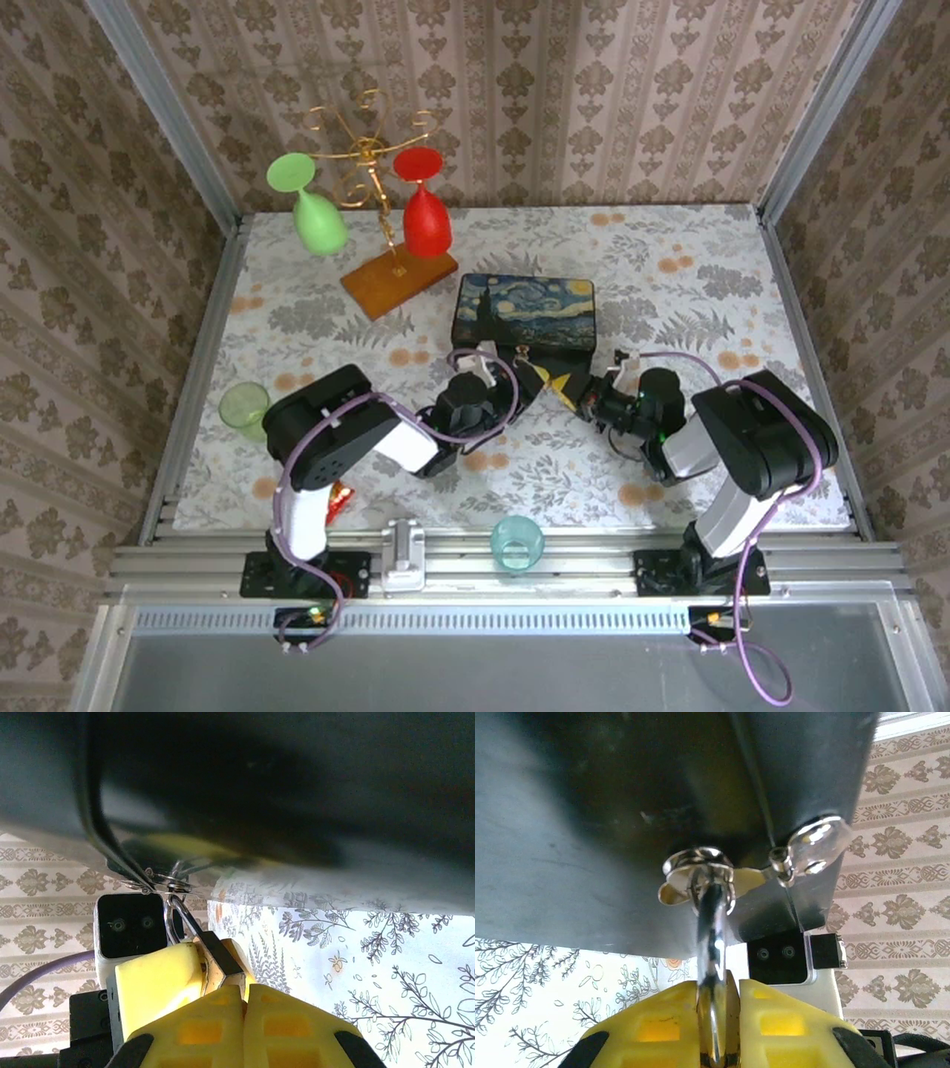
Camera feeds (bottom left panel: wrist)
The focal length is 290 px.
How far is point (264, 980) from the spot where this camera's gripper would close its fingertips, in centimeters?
22.5

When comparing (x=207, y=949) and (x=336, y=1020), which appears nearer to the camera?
(x=336, y=1020)

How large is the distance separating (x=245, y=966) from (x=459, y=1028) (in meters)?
0.08

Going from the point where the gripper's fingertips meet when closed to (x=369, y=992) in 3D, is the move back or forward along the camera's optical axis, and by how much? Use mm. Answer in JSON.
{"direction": "forward", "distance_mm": 52}

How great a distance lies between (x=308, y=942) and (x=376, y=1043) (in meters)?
0.08

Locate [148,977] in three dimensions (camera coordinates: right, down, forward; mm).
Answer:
(-33, 32, 105)

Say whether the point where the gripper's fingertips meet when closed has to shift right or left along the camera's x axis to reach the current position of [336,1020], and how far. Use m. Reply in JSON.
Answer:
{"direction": "right", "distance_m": 0.021}

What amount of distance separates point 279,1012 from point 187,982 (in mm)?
38

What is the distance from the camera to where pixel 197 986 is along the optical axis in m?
0.10

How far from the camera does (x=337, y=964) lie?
0.568 feet

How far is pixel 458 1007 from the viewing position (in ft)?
0.33

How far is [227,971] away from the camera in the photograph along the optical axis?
9.5 centimetres

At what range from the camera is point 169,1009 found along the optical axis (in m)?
0.10

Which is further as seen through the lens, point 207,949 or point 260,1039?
point 207,949

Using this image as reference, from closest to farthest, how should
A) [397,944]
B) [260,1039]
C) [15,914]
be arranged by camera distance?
[260,1039], [397,944], [15,914]

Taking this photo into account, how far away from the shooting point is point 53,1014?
2.268 feet

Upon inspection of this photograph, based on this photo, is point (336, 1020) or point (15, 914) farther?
point (15, 914)

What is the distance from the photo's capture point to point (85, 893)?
0.74 meters

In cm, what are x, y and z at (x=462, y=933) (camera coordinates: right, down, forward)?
(7.6, 1.5, 9.8)

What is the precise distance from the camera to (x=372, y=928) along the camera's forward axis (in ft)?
0.47

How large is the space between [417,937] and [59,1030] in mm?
829

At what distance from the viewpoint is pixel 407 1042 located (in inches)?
4.84

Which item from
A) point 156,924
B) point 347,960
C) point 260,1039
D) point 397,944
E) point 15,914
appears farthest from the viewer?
point 15,914

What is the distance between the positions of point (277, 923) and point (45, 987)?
69.6 centimetres

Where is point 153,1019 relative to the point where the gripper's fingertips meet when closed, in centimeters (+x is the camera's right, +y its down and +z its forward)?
(-3.0, 0.8, 0.3)

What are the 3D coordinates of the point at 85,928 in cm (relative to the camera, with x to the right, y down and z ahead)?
(-39.1, 9.8, 73.2)

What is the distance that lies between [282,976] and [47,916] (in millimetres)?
690
